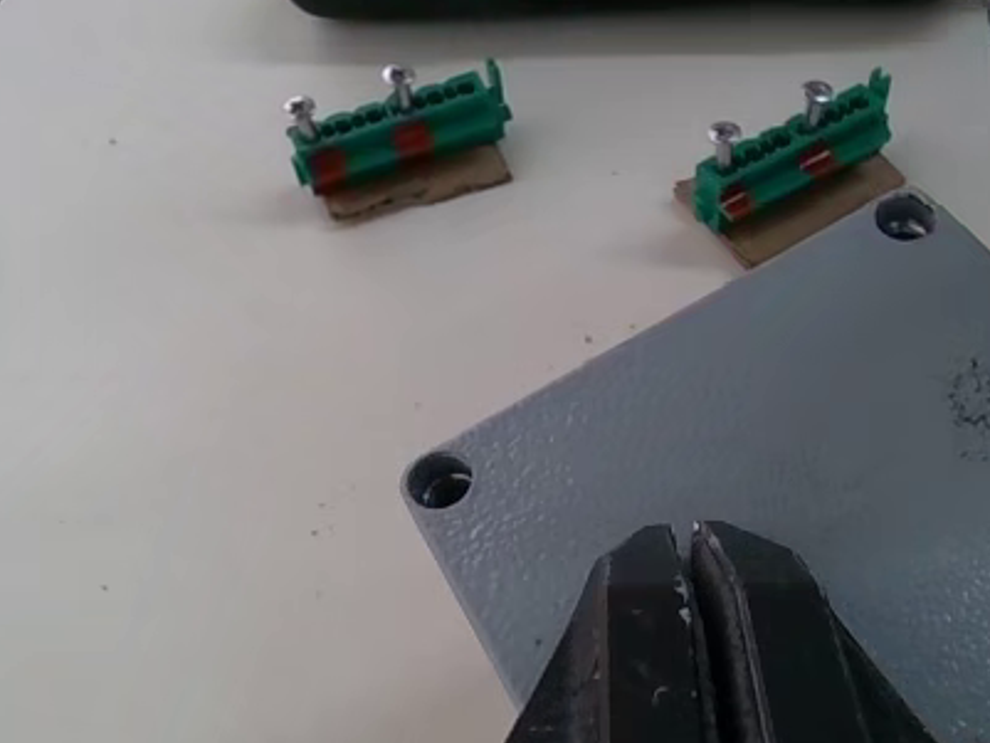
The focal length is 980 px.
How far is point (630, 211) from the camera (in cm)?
21.1
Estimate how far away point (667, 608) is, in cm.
8.2
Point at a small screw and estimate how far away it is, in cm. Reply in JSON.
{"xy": [727, 134], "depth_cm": 19.0}
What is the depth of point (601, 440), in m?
0.11
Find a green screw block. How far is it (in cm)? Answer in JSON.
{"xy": [793, 154], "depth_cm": 19.8}
